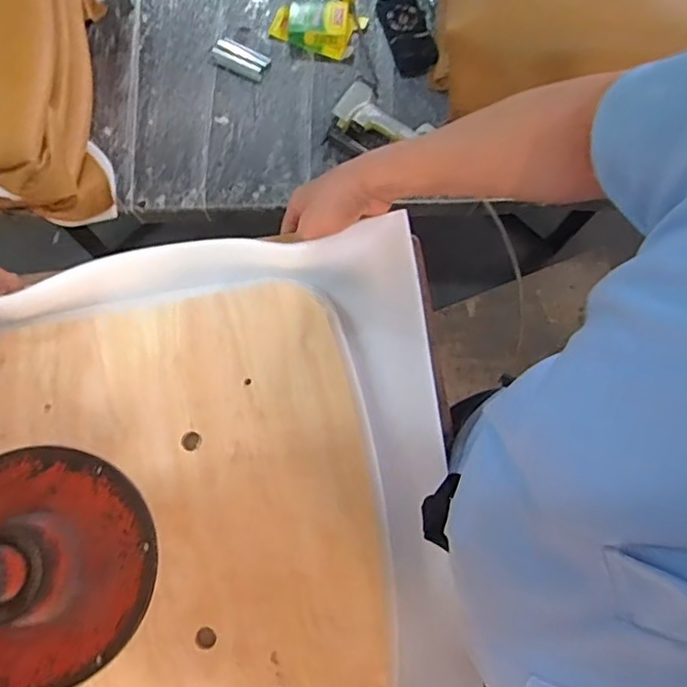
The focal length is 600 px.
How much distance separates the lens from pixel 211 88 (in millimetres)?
1113

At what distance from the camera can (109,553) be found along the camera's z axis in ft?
1.218

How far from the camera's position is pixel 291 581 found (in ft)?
1.732

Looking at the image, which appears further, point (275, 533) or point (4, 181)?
point (4, 181)

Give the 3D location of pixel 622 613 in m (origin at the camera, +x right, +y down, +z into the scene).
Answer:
(0.122, 0.118, 0.263)

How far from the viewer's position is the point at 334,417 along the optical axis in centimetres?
56.4

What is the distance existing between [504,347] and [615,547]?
1.252m

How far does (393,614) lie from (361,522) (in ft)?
0.265

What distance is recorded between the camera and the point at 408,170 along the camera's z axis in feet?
1.812

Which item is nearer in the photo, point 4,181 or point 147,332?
point 147,332

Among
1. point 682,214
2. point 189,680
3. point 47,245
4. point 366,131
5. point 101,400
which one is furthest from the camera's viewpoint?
point 47,245

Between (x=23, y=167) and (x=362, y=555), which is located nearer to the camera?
(x=362, y=555)

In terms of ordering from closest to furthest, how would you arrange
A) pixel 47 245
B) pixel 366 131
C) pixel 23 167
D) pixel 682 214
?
pixel 682 214 → pixel 23 167 → pixel 366 131 → pixel 47 245

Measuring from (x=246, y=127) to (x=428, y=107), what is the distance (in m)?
0.337

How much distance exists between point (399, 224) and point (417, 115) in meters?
0.564

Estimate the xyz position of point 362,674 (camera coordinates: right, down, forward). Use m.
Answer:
(0.016, 0.281, 0.510)

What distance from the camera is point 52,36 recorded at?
38.26 inches

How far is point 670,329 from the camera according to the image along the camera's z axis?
266 millimetres

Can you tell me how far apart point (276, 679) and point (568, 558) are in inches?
12.70

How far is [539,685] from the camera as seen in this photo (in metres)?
0.328

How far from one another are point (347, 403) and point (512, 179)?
0.815 ft

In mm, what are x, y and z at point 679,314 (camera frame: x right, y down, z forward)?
(148, -13, 264)

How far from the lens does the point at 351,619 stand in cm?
51.9
